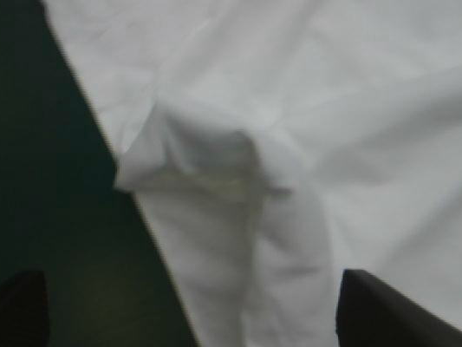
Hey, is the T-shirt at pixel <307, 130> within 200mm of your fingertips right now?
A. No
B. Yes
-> B
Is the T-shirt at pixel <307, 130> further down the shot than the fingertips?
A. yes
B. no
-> B
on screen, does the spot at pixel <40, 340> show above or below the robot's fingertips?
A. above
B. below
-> B
